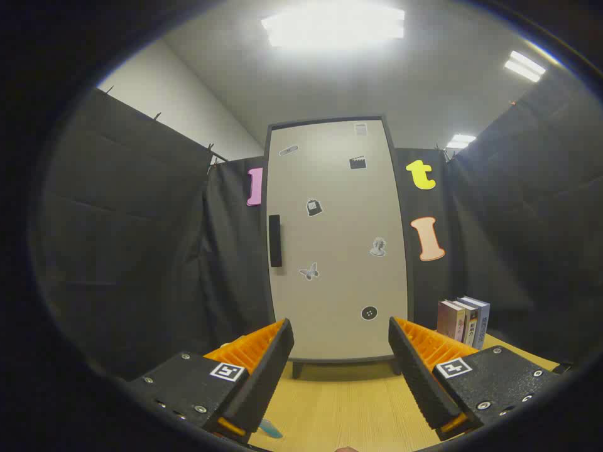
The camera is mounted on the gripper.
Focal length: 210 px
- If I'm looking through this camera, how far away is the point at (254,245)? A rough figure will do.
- About 123 centimetres
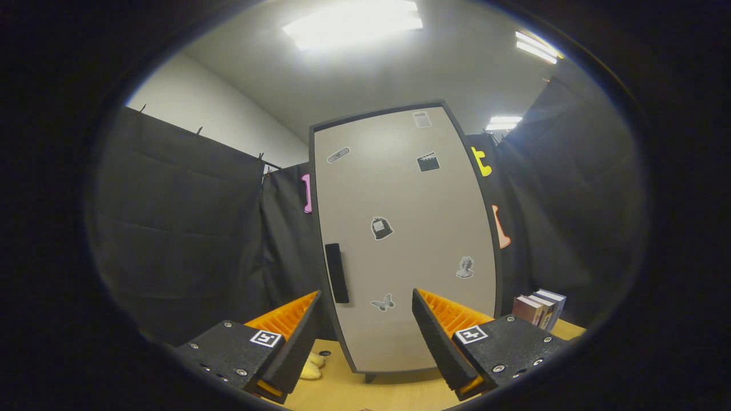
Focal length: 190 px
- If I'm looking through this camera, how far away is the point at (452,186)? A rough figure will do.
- About 33 centimetres
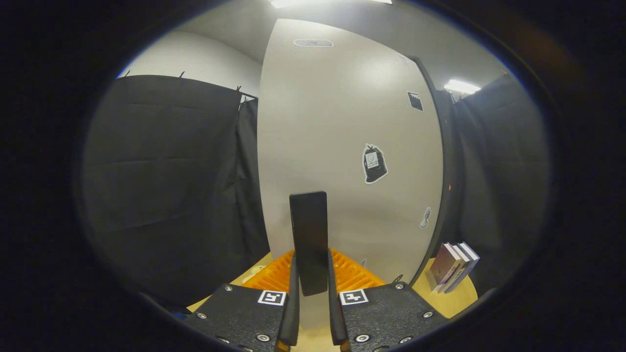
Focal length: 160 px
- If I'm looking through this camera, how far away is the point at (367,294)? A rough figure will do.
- About 6 centimetres
